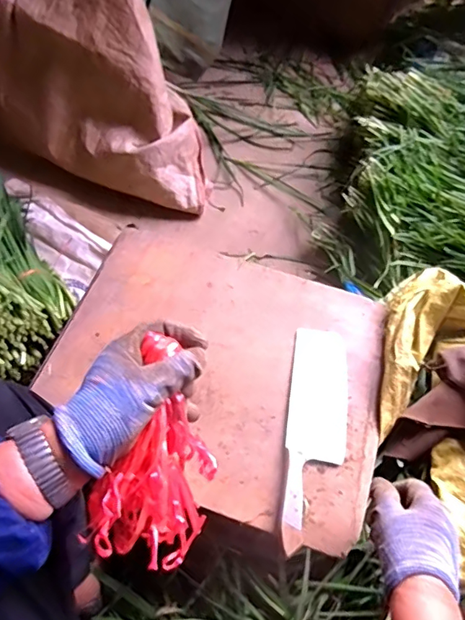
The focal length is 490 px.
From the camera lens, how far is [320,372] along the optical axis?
65.7 cm

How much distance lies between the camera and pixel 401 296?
27.40 inches

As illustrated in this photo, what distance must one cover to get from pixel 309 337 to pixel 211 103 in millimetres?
827

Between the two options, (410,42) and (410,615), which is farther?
(410,42)

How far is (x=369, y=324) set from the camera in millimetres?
697

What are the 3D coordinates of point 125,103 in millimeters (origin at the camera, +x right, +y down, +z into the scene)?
(-222, -429, 1009)

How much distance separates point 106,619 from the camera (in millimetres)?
680

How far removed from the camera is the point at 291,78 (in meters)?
1.339

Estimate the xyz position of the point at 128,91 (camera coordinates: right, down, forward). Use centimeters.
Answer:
(-21.5, -45.0, 100.1)

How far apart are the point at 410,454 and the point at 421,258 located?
0.468 m

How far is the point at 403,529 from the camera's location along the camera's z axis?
44.1cm

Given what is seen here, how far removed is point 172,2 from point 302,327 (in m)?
0.828

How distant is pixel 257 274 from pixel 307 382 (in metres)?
0.184

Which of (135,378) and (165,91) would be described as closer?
(135,378)

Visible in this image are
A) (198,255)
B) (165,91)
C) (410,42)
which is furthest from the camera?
(410,42)

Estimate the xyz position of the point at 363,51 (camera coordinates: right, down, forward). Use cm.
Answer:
(37.4, -73.8, 138.6)

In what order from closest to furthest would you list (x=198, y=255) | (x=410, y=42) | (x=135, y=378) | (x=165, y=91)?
(x=135, y=378) → (x=198, y=255) → (x=165, y=91) → (x=410, y=42)

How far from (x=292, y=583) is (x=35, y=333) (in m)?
0.497

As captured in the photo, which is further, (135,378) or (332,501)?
(332,501)

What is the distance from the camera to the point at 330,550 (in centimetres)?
55.4

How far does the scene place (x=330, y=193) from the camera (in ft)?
3.802

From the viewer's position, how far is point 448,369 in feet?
2.103

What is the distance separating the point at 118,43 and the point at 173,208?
33.7 centimetres
